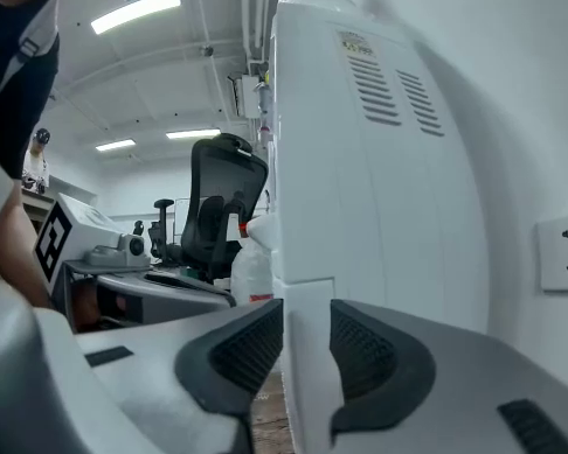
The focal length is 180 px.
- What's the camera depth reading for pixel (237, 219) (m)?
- 0.987m.
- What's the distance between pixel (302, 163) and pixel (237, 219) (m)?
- 0.895m.
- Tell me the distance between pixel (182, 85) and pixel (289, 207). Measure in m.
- 4.044m.
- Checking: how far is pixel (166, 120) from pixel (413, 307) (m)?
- 4.998m.
